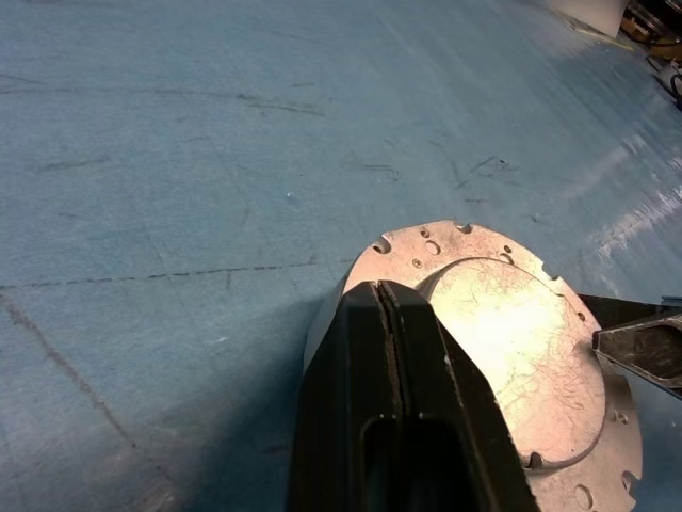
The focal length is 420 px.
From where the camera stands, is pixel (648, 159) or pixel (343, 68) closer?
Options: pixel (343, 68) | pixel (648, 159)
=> pixel (343, 68)
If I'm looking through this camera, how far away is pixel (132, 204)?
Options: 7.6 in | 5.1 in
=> 5.1 in
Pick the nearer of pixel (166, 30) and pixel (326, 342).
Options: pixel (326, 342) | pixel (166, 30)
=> pixel (326, 342)
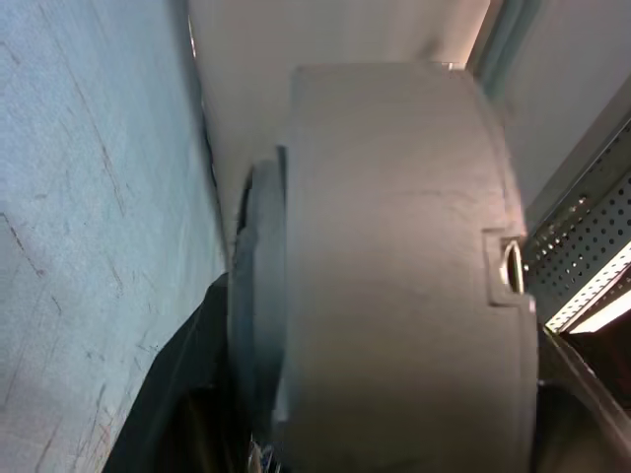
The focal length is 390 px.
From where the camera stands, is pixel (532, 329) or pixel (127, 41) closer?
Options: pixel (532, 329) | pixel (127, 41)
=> pixel (532, 329)
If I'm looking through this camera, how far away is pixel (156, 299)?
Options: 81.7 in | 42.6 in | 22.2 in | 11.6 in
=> 11.6 in
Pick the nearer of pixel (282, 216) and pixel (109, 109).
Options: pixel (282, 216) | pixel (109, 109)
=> pixel (282, 216)
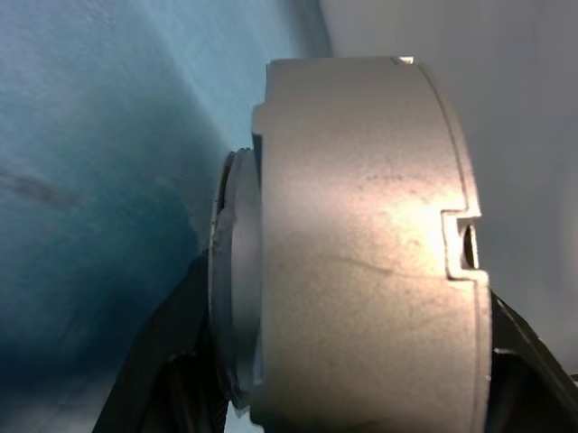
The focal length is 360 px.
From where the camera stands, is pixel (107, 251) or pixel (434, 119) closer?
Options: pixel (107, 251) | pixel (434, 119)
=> pixel (434, 119)
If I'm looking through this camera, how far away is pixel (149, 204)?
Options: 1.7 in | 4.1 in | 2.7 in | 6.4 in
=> 4.1 in
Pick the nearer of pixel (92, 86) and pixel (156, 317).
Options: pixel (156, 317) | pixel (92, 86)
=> pixel (156, 317)
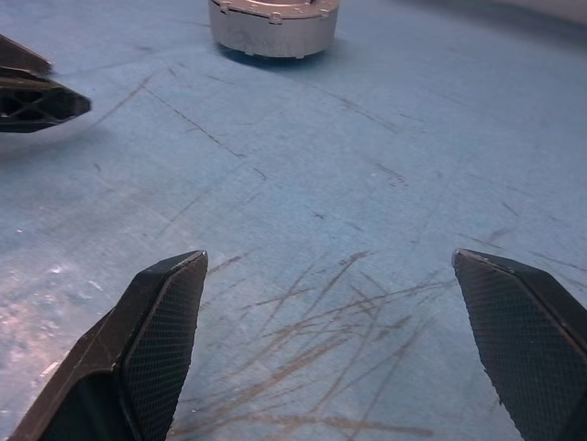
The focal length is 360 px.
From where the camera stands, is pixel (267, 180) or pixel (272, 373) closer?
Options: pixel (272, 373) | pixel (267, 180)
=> pixel (272, 373)
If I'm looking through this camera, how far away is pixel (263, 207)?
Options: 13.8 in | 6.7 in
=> 6.7 in
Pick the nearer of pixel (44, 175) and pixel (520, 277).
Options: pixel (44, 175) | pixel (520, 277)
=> pixel (520, 277)
